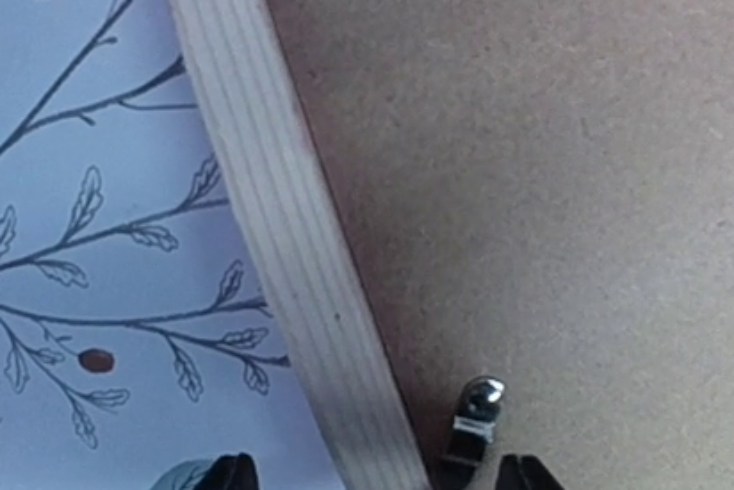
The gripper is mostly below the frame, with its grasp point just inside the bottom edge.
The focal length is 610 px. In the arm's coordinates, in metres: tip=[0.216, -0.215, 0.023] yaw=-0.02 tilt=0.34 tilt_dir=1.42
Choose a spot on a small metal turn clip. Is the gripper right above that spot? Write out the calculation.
Small metal turn clip: at (481, 398)
Where the gripper would land: (376, 465)
Gap right in the picture: about 0.021 m
Gap up in the picture: about 0.005 m
Picture right, in the arm's axes = (cos(yaw), sin(yaw)) = (cos(-0.02), sin(-0.02)) = (1.000, -0.020)
Picture up, in the arm's axes = (-sin(yaw), cos(yaw)) = (0.020, 1.000)
Move = gap right * picture right + gap up * picture up = 0.021 * (1.000, -0.020) + 0.005 * (0.020, 1.000) = (0.021, 0.005) m
Goal = tip + move = (0.216, -0.215) + (0.021, 0.005) = (0.237, -0.210) m
Length of the move = sqrt(0.021^2 + 0.005^2) = 0.022 m
Lined up (within 0.02 m)? 0.022 >= 0.02, so no
